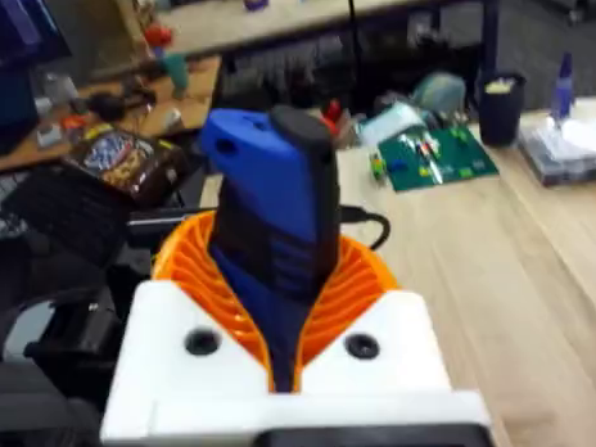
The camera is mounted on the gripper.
The difference in camera distance, the spot at pixel x=523, y=163 minus the spot at pixel x=576, y=261, is 172 mm.
In this image, the depth of the spot at pixel x=445, y=176 is roughly 763 mm.
Between the spot at pixel x=14, y=161 and the spot at pixel x=523, y=163, the distance is 1412 mm.
